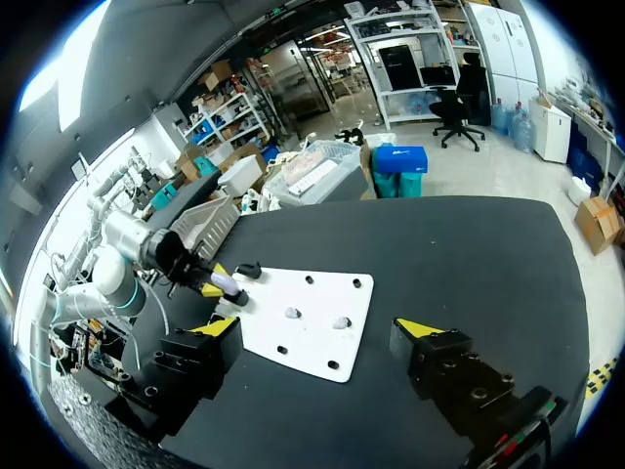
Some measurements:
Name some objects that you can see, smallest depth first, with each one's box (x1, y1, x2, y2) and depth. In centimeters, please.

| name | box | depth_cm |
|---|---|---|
| white board with holes | [216, 268, 374, 382] | 28.4 |
| white plastic basket | [171, 196, 240, 260] | 51.8 |
| blue box | [374, 146, 428, 173] | 113.1 |
| teal bin | [399, 173, 422, 197] | 113.4 |
| teal bin | [373, 171, 398, 198] | 127.1 |
| cardboard box | [218, 143, 267, 174] | 267.6 |
| cardboard box | [176, 144, 204, 182] | 284.1 |

